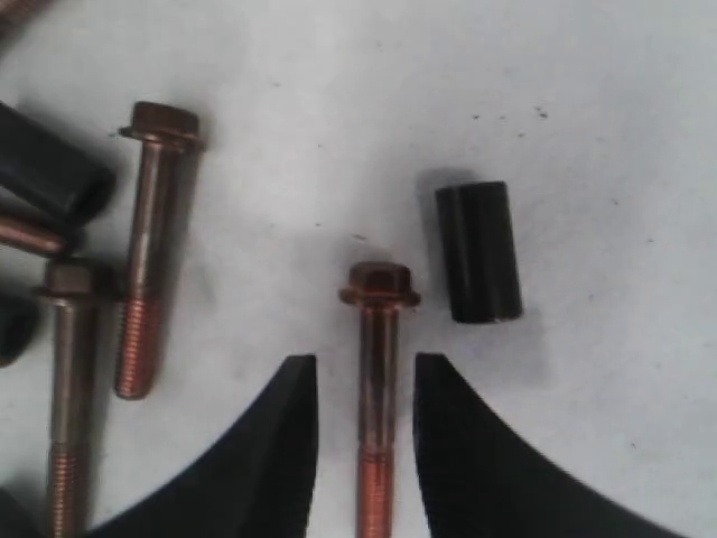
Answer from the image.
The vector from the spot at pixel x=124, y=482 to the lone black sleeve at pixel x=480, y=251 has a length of 11.1 cm.
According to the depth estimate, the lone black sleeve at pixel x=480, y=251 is 13.1 cm from the camera.
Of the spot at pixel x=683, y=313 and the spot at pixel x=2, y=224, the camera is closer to the spot at pixel x=2, y=224.
